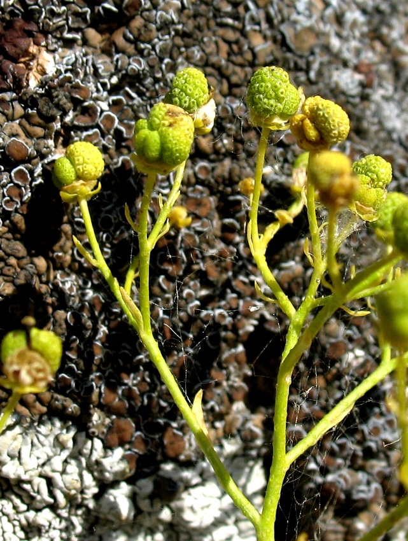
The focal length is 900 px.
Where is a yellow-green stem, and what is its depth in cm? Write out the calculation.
Pixel: (166, 369)
Opposite edges: (148, 175), (255, 527)
Apparent size = sqrt((255 - 148)^2 + (527 - 175)^2) = 368 px
True size: about 2.2 cm
Distance = focal length * true size / apparent size = 900 * 2.2 / 368 = 5.4 cm
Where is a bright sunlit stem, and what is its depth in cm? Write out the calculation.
Pixel: (256, 231)
Opposite edges: (263, 128), (288, 316)
Apparent size = sqrt((288 - 263)^2 + (316 - 128)^2) = 190 px
True size: about 1.2 cm
Distance = focal length * true size / apparent size = 900 * 1.2 / 190 = 5.7 cm
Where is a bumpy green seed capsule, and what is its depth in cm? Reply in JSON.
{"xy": [163, 139], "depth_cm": 5.1}
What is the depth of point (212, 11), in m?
0.067
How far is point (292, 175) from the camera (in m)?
0.069
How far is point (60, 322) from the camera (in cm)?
6.3
